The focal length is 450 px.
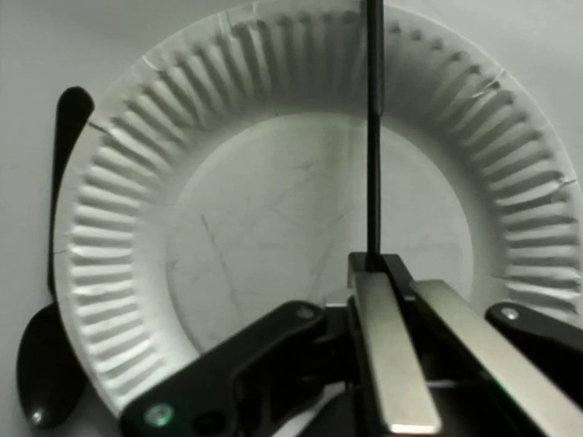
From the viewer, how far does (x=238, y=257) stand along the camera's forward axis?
0.683 ft

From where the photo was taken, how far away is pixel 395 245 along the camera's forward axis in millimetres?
203

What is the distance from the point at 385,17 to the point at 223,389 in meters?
0.151

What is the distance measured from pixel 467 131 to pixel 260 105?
0.289 ft

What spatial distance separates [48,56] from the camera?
203mm

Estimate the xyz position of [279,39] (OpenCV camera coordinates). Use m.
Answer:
(-0.005, -0.070, 0.176)

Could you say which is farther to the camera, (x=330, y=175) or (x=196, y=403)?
(x=330, y=175)

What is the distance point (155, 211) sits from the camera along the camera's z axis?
205 mm

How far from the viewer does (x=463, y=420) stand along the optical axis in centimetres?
8.3

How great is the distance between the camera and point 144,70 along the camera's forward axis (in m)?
0.177

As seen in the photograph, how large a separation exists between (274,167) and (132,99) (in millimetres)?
65

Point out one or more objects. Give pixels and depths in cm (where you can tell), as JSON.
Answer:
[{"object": "white plate", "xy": [104, 242], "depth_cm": 20.0}, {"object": "dark spoon", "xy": [51, 363], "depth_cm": 20.8}, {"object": "dark knife", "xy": [373, 175]}]

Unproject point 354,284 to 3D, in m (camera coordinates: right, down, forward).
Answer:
(0.019, 0.021, 0.137)

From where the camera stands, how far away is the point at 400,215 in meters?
0.201

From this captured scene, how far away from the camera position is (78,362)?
0.211 metres

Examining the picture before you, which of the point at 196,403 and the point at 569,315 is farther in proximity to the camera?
the point at 569,315

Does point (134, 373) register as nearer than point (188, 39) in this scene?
No

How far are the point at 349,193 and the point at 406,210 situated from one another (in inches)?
1.06
